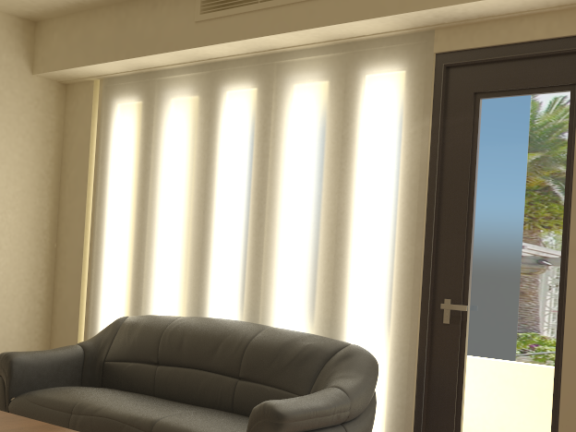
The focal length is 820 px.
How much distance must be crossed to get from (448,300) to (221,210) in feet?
5.72

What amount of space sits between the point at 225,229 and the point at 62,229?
5.82 ft

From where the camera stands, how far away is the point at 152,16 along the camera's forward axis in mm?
5524

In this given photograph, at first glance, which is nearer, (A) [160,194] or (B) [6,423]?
(B) [6,423]

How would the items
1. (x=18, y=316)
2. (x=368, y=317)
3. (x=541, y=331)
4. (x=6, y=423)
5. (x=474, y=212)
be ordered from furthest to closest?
(x=18, y=316)
(x=368, y=317)
(x=474, y=212)
(x=541, y=331)
(x=6, y=423)

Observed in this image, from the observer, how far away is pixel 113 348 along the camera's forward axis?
5.31 meters

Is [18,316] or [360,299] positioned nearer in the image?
[360,299]

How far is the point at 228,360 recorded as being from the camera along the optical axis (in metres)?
4.63

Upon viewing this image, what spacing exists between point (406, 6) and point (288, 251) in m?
1.60

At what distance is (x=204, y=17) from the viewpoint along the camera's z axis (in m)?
5.19

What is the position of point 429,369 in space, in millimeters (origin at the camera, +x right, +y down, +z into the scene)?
(760, 824, 4322)

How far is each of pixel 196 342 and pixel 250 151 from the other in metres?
1.26

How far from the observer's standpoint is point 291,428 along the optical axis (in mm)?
3636

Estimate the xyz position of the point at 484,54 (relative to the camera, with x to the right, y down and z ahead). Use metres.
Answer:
(1.02, -0.84, 4.27)

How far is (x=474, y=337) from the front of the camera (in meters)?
4.21

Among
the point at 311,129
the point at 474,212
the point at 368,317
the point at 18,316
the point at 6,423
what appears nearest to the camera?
the point at 6,423

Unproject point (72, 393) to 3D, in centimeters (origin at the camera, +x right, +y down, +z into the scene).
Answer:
(-124, 102, 472)

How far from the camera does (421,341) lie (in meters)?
4.35

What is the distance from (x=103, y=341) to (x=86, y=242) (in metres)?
1.13

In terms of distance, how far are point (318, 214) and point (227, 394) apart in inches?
46.1

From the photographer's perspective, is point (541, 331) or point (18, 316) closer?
point (541, 331)

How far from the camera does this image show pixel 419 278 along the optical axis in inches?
172

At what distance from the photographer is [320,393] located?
3.95 meters
